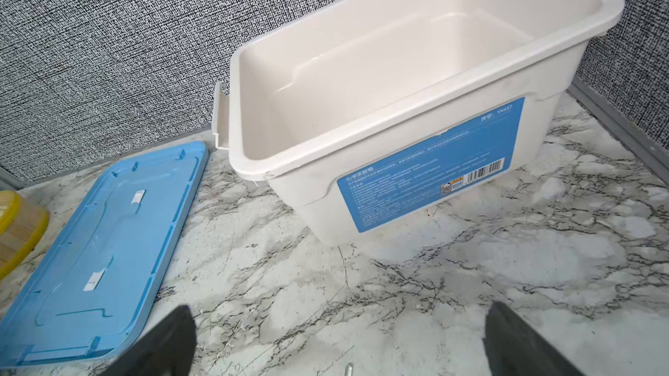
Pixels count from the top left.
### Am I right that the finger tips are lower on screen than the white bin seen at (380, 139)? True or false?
True.

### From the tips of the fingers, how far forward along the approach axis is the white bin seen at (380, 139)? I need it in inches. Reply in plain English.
Still 6.2 inches.

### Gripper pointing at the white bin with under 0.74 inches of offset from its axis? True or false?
false

